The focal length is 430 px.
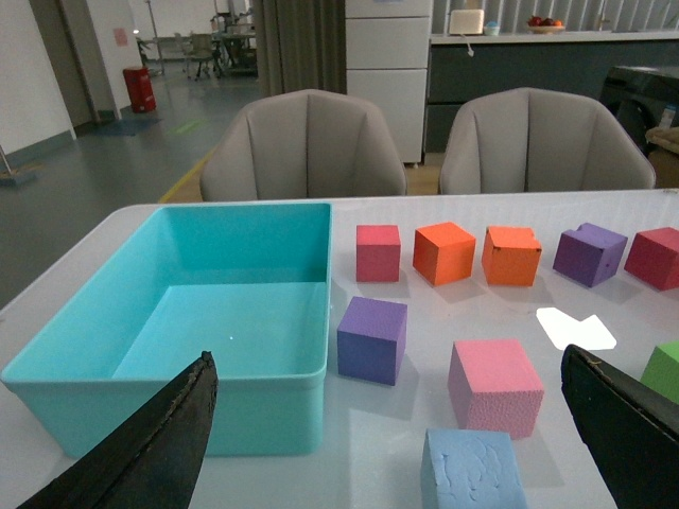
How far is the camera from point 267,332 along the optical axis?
50.0 cm

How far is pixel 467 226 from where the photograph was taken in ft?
2.447

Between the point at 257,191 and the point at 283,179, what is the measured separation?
0.072 metres

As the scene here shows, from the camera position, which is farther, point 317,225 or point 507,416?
point 317,225

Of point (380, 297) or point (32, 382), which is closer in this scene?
point (32, 382)

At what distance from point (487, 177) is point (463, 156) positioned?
0.097 metres

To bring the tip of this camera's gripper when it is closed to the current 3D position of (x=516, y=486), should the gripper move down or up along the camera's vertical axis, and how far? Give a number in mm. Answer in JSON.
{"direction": "down", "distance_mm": 122}

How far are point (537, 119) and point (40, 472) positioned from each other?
112.9 centimetres

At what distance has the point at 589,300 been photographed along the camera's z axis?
541 millimetres

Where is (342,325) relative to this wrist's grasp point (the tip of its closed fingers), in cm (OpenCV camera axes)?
(-0.6, 4.0, 30.5)

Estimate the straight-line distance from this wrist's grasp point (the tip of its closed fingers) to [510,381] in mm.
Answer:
281

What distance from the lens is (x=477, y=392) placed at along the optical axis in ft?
1.091

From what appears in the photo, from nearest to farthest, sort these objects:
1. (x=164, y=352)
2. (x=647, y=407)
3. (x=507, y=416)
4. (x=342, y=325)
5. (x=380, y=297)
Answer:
(x=647, y=407) → (x=507, y=416) → (x=342, y=325) → (x=164, y=352) → (x=380, y=297)

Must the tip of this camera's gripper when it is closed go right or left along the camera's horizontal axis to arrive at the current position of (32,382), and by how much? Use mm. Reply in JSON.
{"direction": "left", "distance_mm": 228}

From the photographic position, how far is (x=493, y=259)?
21.67 inches

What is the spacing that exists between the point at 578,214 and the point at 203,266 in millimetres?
664

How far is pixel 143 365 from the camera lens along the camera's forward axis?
0.456 m

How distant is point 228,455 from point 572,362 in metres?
0.332

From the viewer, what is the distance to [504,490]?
0.866ft

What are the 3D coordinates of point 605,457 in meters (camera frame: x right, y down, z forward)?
(0.055, 0.040, 0.086)

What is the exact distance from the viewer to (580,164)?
1013 millimetres

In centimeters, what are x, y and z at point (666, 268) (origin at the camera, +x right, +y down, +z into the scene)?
(41.9, 1.0, 53.6)

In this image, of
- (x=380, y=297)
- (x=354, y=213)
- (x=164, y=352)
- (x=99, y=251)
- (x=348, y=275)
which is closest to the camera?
(x=164, y=352)

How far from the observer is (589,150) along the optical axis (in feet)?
3.288

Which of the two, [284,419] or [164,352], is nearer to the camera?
[284,419]

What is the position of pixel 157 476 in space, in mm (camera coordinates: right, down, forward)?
(-32, 38, 73)

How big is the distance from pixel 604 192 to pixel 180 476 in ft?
3.243
